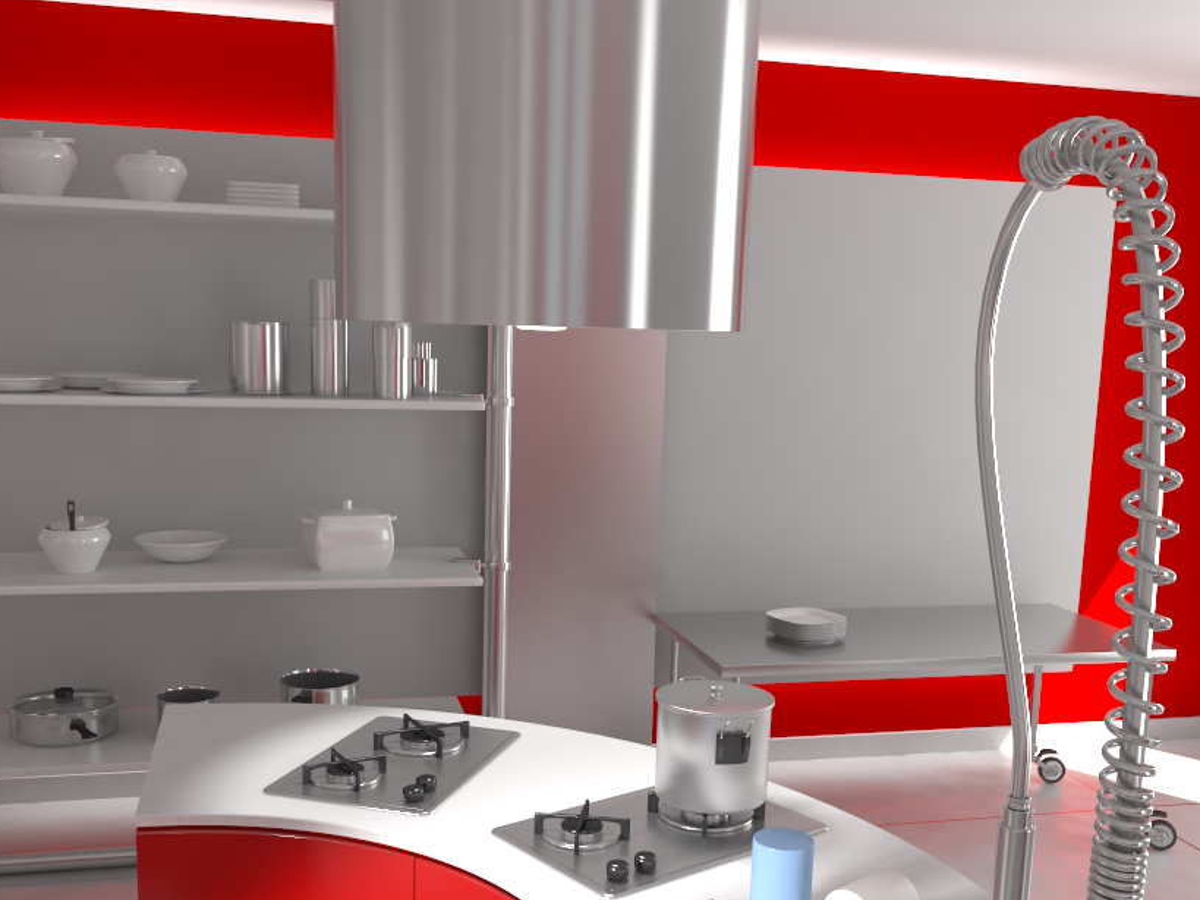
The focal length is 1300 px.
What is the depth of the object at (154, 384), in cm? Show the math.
Edges: (110, 384), (197, 384)
Physical size ~ 24.4 cm
Size in the image = 197 - 110 = 87 px
Depth = focal length * physical size / size in the image = 1300 * 24.4 / 87 = 364.6 cm
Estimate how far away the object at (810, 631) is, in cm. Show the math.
Edges: (769, 632), (845, 631)
Physical size ~ 24.8 cm
Size in the image = sqrt((845 - 769)**2 + (632 - 631)**2) = 76 px
Depth = focal length * physical size / size in the image = 1300 * 24.8 / 76 = 424.2 cm
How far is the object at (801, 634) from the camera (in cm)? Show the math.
Edges: (766, 628), (845, 635)
Physical size ~ 25.7 cm
Size in the image = sqrt((845 - 766)**2 + (635 - 628)**2) = 79 px
Depth = focal length * physical size / size in the image = 1300 * 25.7 / 79 = 422.9 cm
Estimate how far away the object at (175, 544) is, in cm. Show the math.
Edges: (134, 540), (227, 540)
Physical size ~ 27.9 cm
Size in the image = 227 - 134 = 93 px
Depth = focal length * physical size / size in the image = 1300 * 27.9 / 93 = 390.0 cm
